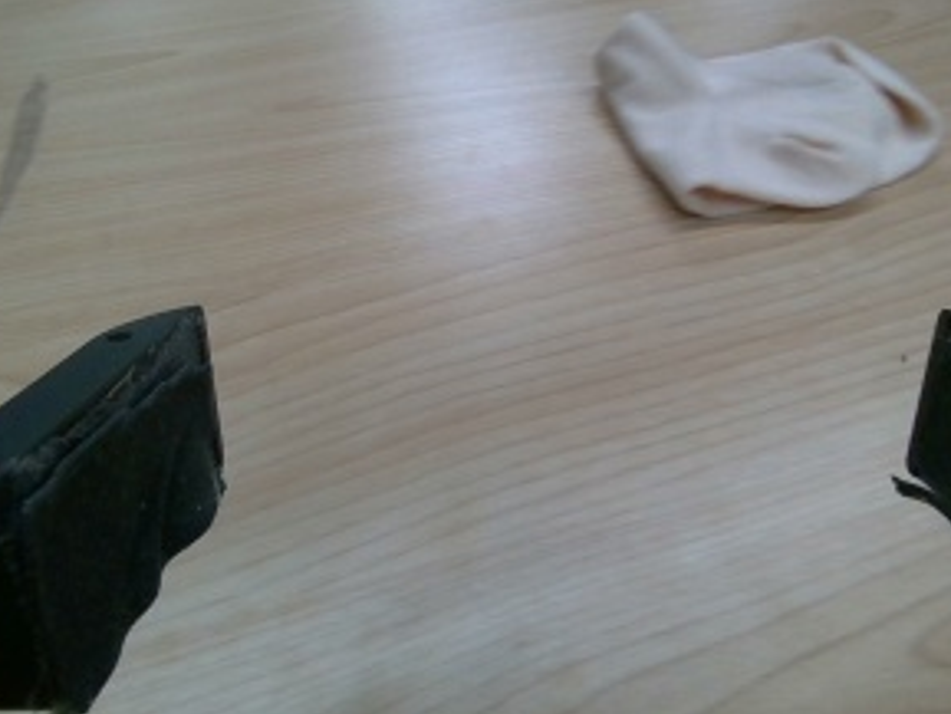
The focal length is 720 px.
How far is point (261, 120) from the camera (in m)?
0.250
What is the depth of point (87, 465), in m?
0.063
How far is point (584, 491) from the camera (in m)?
0.155
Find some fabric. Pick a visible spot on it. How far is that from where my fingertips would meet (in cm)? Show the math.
Where the fingertips would meet: pixel (555, 363), depth ~ 11.2 cm
Fabric: pixel (794, 126), depth ~ 22.4 cm
Ahead = object depth - fingertip depth = 22.4 - 11.2 = 11.2 cm
Right of the fingertips ~ 8.6 cm
Down from the fingertips ~ -6.8 cm
Distance = sqrt(ahead**2 + right**2 + down**2) = sqrt(11.2**2 + 8.6**2 + (-6.8)**2) = 15.7 cm
